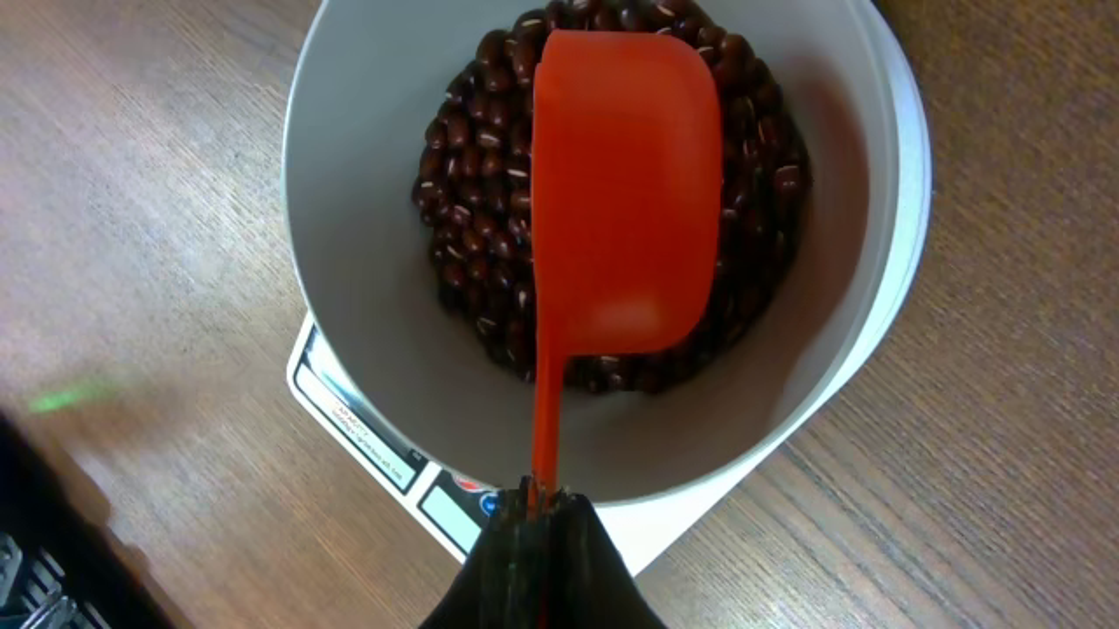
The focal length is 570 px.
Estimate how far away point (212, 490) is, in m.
0.295
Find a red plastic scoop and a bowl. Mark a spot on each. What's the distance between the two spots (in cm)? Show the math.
Red plastic scoop: pixel (626, 138), depth ~ 9.5 cm
Bowl: pixel (647, 444), depth ~ 12.0 cm
Gap in the image plane ~ 5.8 cm
Depth gap = 12.0 - 9.5 = 2.5 cm
Distance = sqrt(gap in the image plane**2 + depth gap**2) = sqrt(5.8**2 + 2.5**2) = 6.3 cm
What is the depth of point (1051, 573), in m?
0.160
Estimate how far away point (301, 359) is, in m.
0.228
